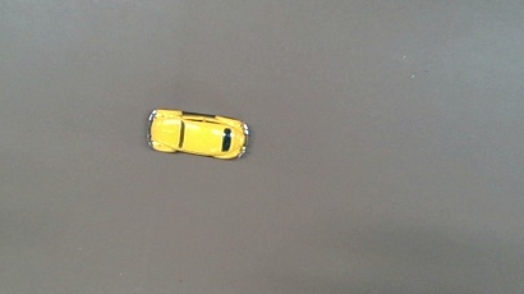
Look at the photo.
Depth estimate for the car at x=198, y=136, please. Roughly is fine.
about 54 centimeters
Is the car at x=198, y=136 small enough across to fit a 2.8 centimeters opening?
no
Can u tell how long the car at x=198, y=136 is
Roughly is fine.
about 11 centimeters
